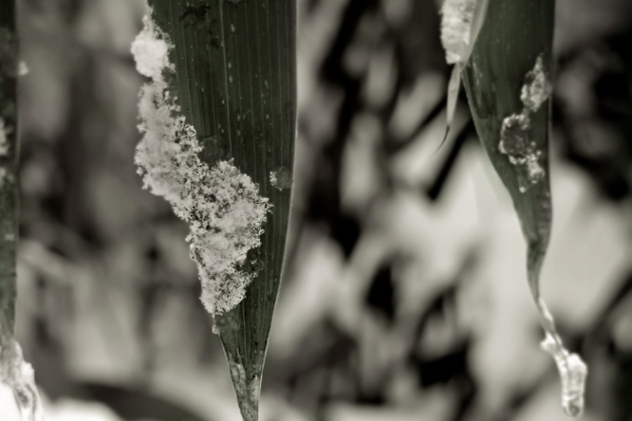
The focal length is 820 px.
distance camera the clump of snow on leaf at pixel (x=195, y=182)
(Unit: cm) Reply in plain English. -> The depth is 12.0 cm.
